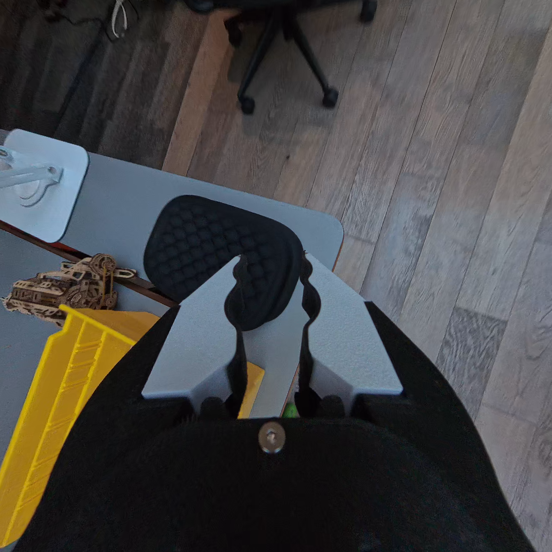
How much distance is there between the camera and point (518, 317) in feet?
2.648

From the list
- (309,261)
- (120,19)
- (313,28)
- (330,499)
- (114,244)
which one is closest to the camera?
(330,499)

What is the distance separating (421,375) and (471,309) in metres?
1.033

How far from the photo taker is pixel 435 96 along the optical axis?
925 millimetres

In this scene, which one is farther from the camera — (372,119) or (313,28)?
(313,28)

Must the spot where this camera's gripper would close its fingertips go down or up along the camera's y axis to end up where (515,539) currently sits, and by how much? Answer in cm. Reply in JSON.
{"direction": "down", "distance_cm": 5.9}

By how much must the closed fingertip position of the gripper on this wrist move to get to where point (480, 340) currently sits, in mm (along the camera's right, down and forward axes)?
(735, 245, 677)

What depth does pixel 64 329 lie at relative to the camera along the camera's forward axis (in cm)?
24.0

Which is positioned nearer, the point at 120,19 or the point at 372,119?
the point at 372,119

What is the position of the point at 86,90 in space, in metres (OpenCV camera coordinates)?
(-1.204, -1.182, 1.473)

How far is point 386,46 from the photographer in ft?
3.246

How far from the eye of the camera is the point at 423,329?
2.887ft

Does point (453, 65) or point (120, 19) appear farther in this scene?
point (120, 19)

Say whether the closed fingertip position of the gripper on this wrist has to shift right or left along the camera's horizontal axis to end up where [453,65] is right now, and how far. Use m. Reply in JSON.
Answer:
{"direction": "right", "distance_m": 0.703}

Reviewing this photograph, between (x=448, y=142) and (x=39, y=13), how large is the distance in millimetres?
2840

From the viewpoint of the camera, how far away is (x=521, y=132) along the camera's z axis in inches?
33.24

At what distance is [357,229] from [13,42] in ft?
9.405

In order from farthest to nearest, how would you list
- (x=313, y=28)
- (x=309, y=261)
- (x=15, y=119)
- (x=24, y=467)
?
(x=15, y=119) → (x=313, y=28) → (x=24, y=467) → (x=309, y=261)

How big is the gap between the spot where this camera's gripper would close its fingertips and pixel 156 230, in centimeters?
20.3

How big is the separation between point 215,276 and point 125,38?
2.143 m

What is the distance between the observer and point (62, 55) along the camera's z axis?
1.561 meters

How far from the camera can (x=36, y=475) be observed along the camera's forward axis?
10.34 inches

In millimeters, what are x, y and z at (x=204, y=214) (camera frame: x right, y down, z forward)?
(-82, -71, 267)

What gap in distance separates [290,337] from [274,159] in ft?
3.377

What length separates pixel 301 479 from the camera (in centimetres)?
4.4

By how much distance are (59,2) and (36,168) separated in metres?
2.394

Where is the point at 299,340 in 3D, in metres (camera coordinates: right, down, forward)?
(0.027, 0.075, 0.268)
